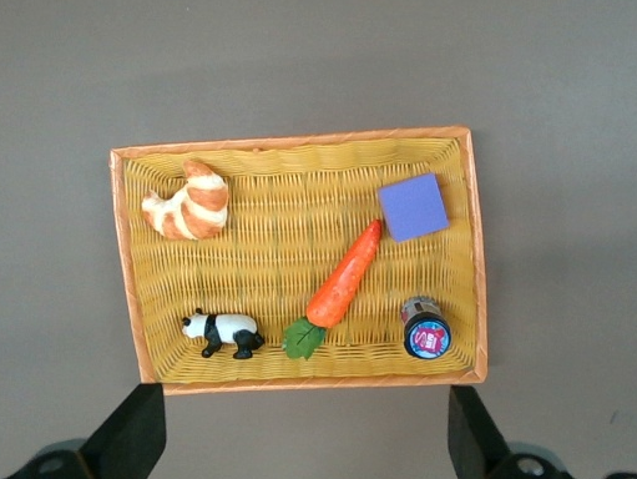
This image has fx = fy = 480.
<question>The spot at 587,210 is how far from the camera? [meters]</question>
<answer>About 0.566 m.</answer>
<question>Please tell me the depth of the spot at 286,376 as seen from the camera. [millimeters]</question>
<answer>The spot at 286,376 sits about 563 mm away.</answer>
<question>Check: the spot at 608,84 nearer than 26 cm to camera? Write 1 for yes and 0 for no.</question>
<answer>0</answer>
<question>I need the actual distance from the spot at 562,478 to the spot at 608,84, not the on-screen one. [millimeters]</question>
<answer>581 mm or so.</answer>
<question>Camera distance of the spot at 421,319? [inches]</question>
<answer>20.0 in.</answer>
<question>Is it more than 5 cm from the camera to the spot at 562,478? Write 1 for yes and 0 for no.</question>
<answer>1</answer>
